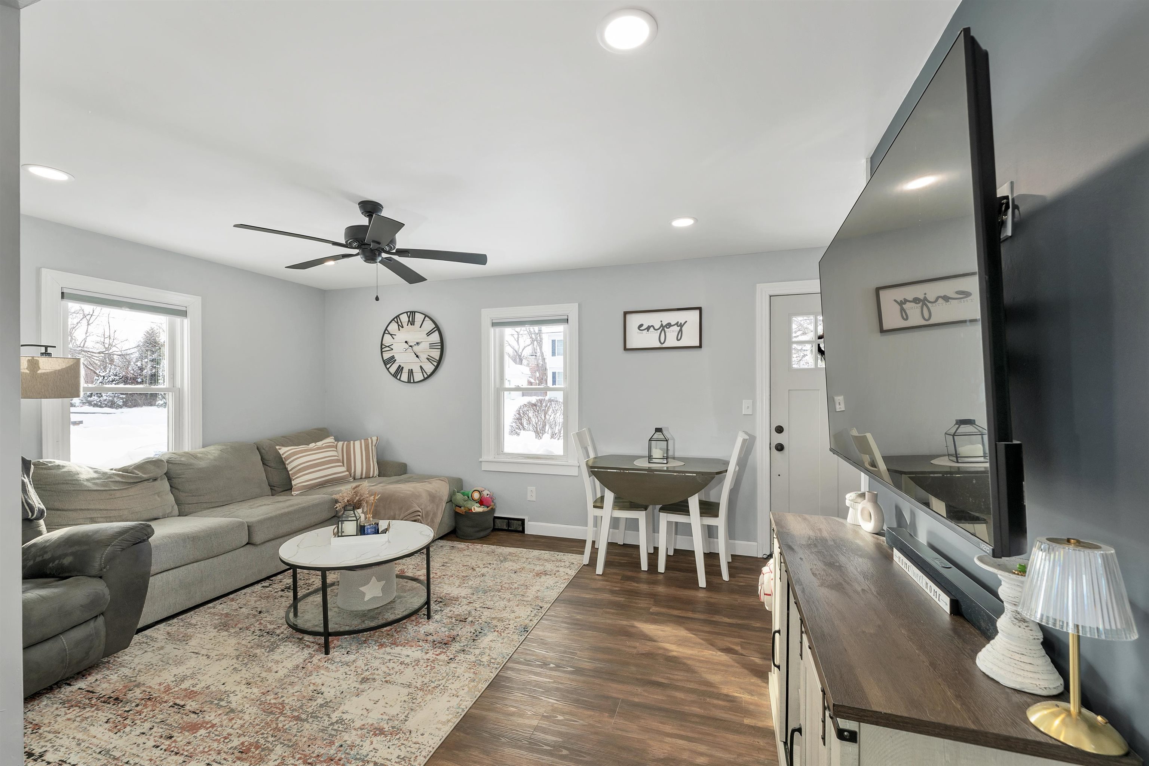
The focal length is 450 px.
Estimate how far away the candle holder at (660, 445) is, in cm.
345.7
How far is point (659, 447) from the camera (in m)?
3.39
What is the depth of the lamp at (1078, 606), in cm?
77.7
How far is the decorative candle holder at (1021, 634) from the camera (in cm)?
91.6
